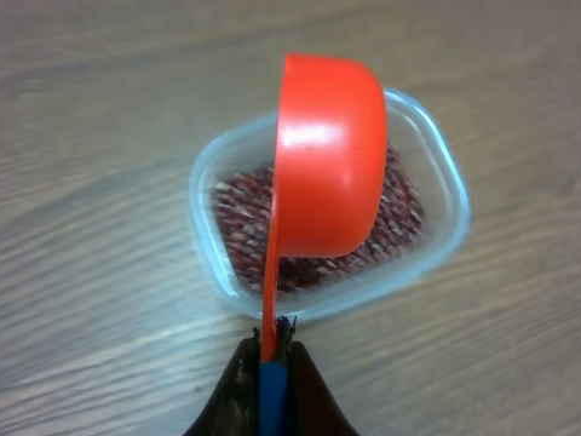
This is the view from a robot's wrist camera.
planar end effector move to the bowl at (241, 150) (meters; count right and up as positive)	-0.026, 0.008
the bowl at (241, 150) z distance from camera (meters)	0.238
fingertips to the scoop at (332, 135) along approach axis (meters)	0.026
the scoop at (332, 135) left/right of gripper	right
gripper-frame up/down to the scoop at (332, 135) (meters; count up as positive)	0.049
